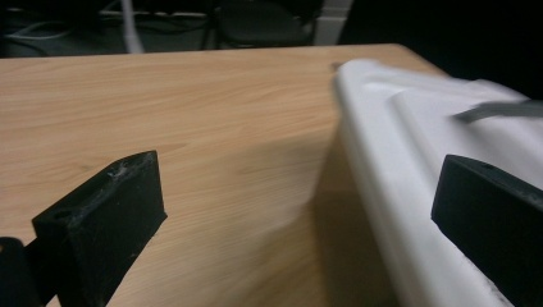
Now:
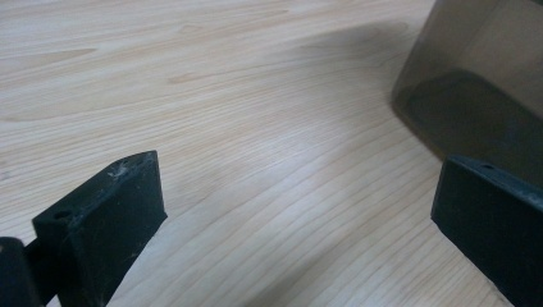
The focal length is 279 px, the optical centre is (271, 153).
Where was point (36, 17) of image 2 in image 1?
[147, 116]
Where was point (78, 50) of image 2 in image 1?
[176, 144]
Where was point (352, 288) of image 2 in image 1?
out of view
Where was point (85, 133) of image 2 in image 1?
[187, 209]
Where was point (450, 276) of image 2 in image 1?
out of view
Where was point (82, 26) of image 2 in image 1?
[177, 124]
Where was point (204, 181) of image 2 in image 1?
[264, 249]
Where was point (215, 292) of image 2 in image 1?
out of view
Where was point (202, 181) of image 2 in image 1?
[264, 249]
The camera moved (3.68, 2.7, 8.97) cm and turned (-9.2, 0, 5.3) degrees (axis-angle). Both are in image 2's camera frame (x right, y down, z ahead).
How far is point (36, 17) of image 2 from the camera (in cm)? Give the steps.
In image 1: (147, 116)
Lens distortion: small
With the camera's turn undone = (147, 116) rotated by (9.2, 0, -5.3) degrees = (138, 81)
Disparity in x = 138 − 36 = 102 px
Pixels from centre = 138 − 271 = -133 px
Depth = (focal length × move right − pixels from centre × move ahead) ÷ disparity = (279 × 3.68 − (-133) × 8.97) ÷ 102 = (1026.72 − (-1193.01)) ÷ 102 = 2219.73 ÷ 102 = 21.8 cm
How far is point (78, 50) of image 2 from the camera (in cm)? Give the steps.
In image 1: (176, 144)
Lens distortion: small
With the camera's turn undone = (176, 144) rotated by (9.2, 0, -5.3) degrees = (172, 108)
Disparity in x = 172 − 78 = 94 px
Pixels from centre = 172 − 271 = -99 px
Depth = (focal length × move right − pixels from centre × move ahead) ÷ disparity = (279 × 3.68 − (-99) × 8.97) ÷ 94 = (1026.72 − (-888.03)) ÷ 94 = 1914.75 ÷ 94 = 20.4 cm
